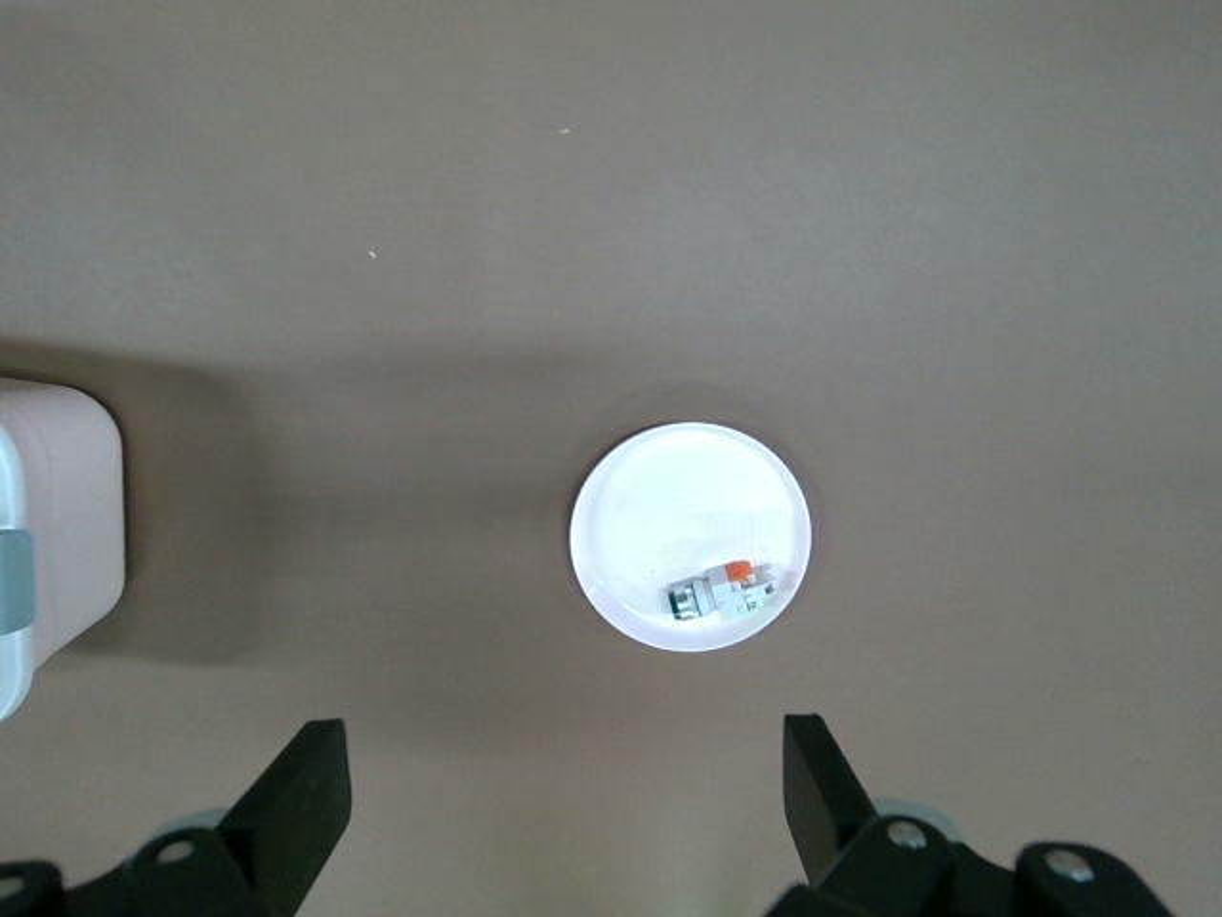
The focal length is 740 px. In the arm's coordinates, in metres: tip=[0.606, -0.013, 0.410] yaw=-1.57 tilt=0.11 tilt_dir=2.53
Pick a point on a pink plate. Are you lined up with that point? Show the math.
Pink plate: pixel (659, 501)
Where the gripper would land: (628, 430)
Gap right in the picture ≈ 0.024 m
Gap up in the picture ≈ -0.056 m
Picture right, in the arm's axes = (cos(yaw), sin(yaw)) = (cos(-1.57), sin(-1.57)) = (0.001, -1.000)
Picture up, in the arm's axes = (-sin(yaw), cos(yaw)) = (1.000, 0.001)
Move = gap right × picture right + gap up × picture up = 0.024 × (0.001, -1.000) + (-0.056) × (1.000, 0.001) = (-0.056, -0.024) m
Target = tip + move = (0.606, -0.013) + (-0.056, -0.024) = (0.550, -0.037) m
Length of the move = √((-0.056)² + (-0.024)²) = 0.061 m
Lined up (within 0.02 m)? 0.061 ≥ 0.02, so no
